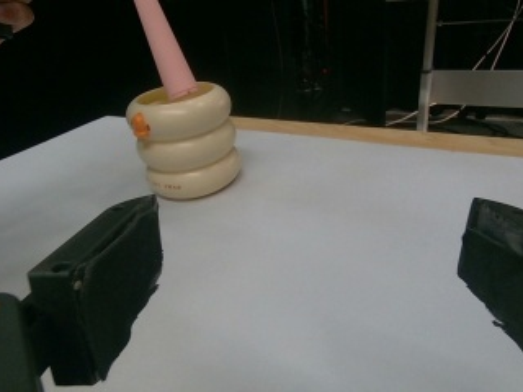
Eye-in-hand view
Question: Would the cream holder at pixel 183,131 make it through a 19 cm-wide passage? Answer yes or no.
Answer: yes

